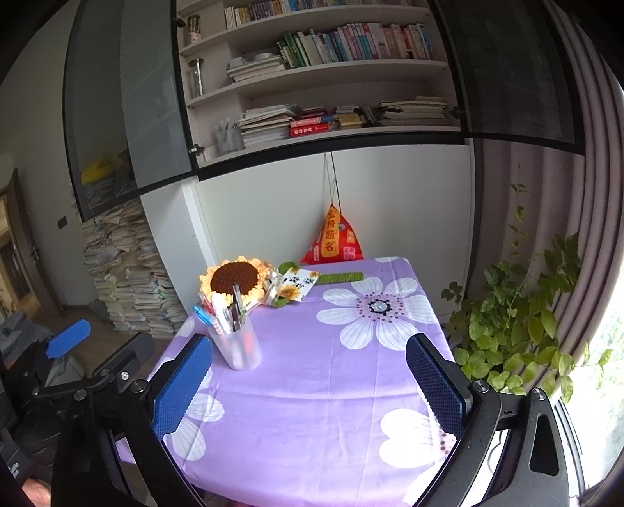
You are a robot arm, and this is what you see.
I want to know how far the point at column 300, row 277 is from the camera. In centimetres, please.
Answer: It's about 60 cm away.
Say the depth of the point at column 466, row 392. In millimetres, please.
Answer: Its depth is about 60 mm.
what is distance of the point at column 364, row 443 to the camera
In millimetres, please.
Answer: Close to 247 mm.
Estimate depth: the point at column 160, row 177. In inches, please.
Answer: I'd estimate 28 in.
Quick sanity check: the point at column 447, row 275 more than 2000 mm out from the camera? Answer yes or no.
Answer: No
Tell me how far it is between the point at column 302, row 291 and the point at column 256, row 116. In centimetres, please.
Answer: About 65 cm.
